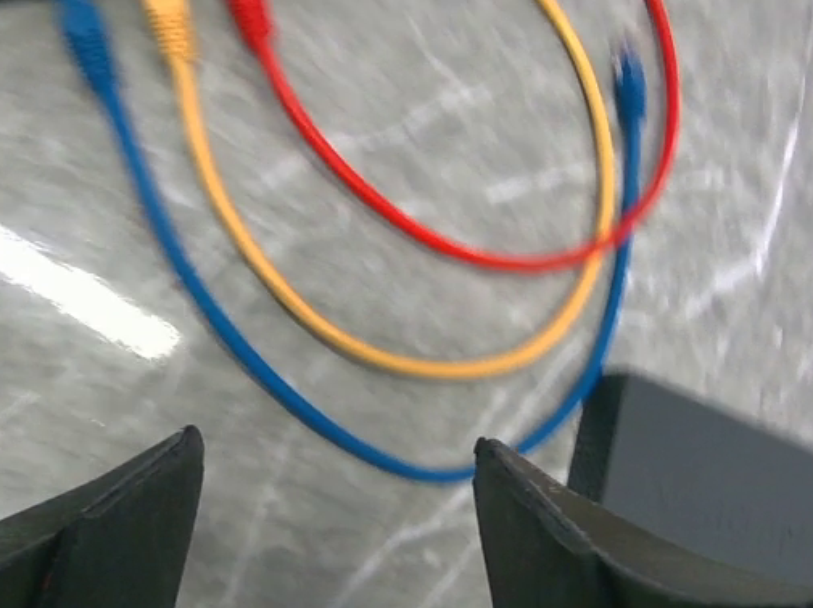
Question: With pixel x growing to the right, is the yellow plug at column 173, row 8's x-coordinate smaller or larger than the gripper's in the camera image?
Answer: smaller

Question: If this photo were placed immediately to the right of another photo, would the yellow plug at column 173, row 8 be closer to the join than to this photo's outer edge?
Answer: yes

